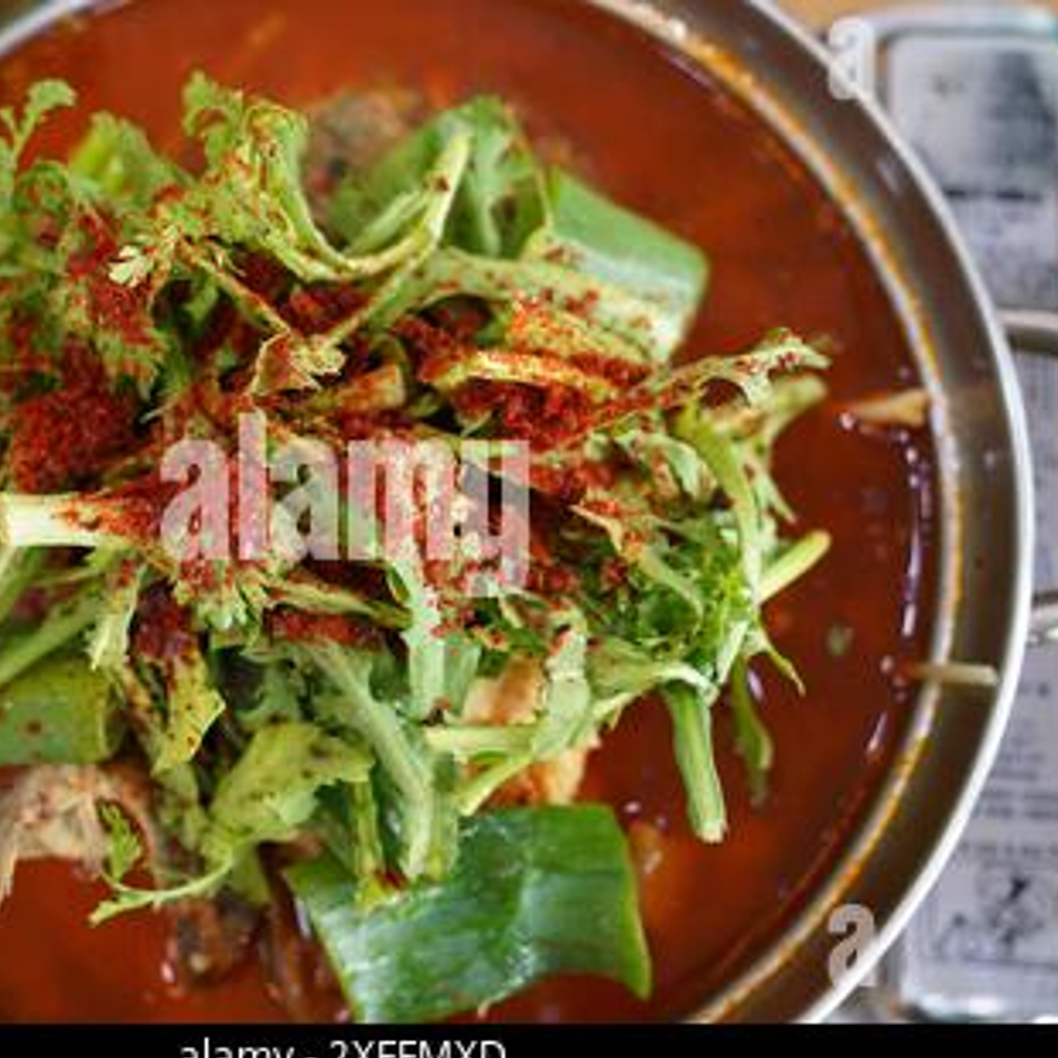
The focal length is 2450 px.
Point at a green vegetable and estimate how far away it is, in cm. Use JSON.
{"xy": [486, 919], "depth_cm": 49.4}
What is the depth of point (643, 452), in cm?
47.2
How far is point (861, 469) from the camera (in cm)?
52.9
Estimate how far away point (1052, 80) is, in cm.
57.6
